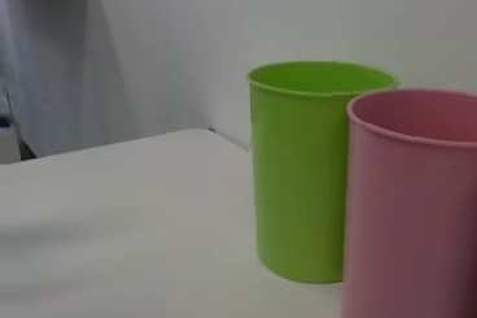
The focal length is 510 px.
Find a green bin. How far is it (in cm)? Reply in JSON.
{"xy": [298, 126], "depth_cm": 50.5}
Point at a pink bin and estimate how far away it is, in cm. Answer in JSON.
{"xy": [428, 196], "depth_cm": 39.3}
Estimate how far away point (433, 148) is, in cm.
37.3
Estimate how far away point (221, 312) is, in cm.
54.0
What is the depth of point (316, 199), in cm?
53.8
